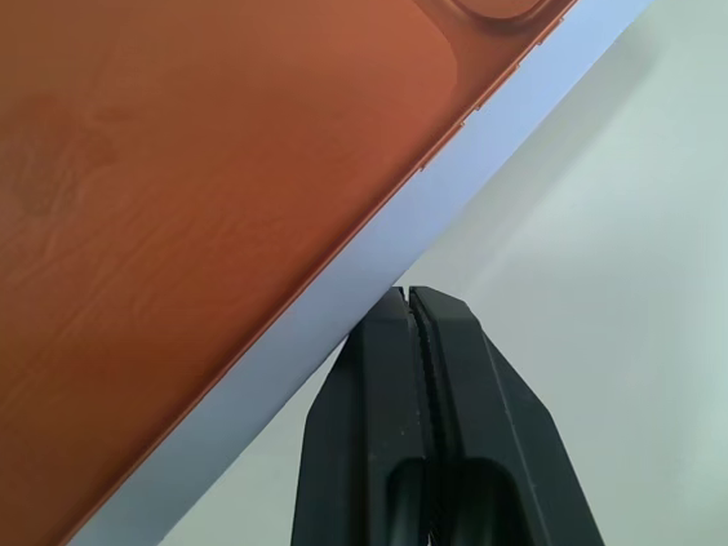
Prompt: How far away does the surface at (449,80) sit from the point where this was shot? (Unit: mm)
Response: That's 90 mm.

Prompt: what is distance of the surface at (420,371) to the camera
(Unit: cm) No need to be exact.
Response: The depth is 7 cm.

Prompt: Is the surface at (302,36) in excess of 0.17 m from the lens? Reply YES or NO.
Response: NO.

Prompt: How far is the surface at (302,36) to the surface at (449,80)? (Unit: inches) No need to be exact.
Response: ~1 in

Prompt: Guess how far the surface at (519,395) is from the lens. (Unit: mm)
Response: 68 mm.

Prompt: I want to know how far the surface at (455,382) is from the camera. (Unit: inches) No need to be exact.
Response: It's about 3 in away.

